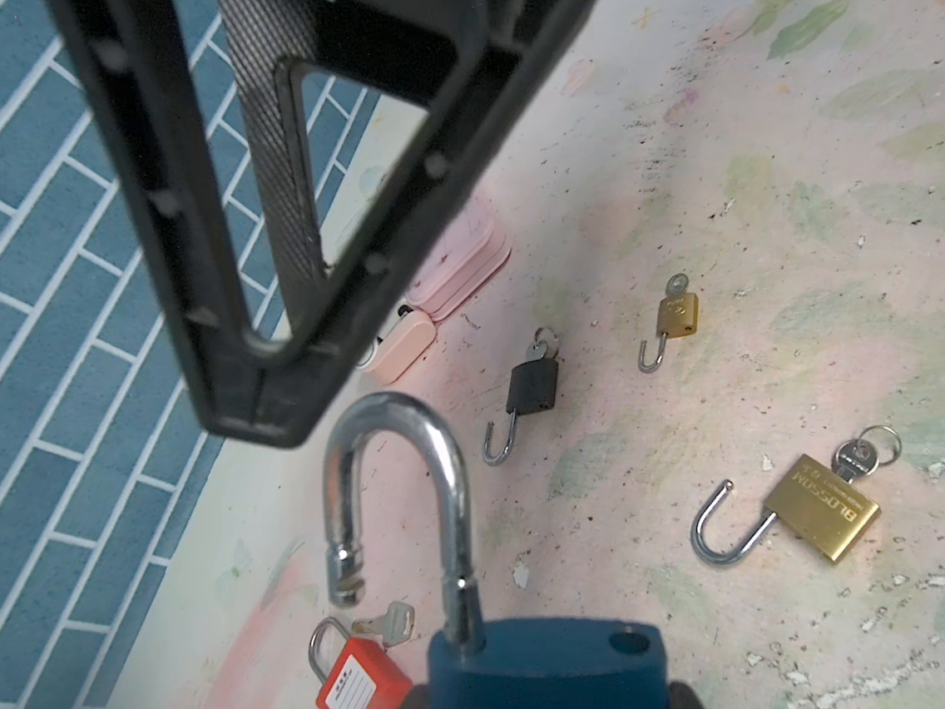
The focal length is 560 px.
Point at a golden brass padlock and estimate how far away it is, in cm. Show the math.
Pixel: (680, 305)
Edge pixels: (652, 372), (688, 291)
Apparent span = √((688 - 652)² + (372 - 291)²) = 89 px
Real span ≈ 4.7 cm
Depth = focal length × real span / apparent span = 560 × 4.7 / 89 = 29.6 cm
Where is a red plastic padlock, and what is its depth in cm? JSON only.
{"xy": [364, 686], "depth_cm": 30.4}
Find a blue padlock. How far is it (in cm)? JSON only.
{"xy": [547, 694], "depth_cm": 8.2}
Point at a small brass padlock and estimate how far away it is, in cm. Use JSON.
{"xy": [813, 499], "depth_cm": 22.7}
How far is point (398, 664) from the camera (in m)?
0.323
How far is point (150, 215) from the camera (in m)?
0.071
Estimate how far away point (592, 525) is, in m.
0.290
